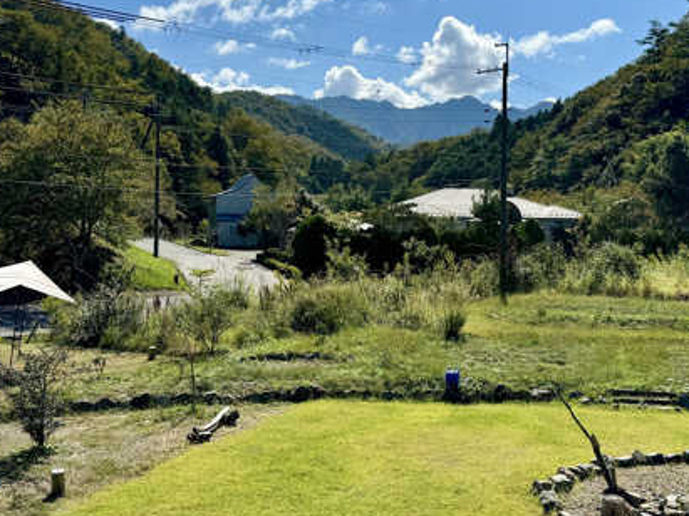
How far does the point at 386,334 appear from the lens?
1642 centimetres

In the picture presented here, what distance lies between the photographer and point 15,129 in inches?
1143

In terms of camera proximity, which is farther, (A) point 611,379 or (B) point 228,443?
(A) point 611,379

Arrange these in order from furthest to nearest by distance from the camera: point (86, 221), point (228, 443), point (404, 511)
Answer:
point (86, 221)
point (228, 443)
point (404, 511)

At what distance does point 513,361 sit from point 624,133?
50246 millimetres

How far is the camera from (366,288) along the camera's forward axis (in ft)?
63.5

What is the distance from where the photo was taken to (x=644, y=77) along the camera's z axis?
6295 centimetres

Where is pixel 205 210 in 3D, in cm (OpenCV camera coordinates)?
(-1293, -455, 6511)

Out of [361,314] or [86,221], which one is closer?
[361,314]

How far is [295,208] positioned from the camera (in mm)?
45683

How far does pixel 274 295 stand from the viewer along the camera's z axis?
19047 mm

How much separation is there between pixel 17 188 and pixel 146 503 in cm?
2107

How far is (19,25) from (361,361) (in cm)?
5537

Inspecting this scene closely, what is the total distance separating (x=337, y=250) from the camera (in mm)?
25291

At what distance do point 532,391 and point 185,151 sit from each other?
2483 inches

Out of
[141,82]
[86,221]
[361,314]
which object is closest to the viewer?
[361,314]

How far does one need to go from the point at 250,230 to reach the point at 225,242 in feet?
13.2

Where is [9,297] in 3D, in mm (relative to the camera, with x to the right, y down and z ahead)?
(-10910, 1278, 23245)

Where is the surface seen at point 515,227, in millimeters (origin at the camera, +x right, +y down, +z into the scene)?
(8043, -1459, 30866)

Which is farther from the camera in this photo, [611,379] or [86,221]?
[86,221]

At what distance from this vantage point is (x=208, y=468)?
9164 millimetres

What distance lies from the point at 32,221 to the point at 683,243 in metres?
25.6

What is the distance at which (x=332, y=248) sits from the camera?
80.6 feet
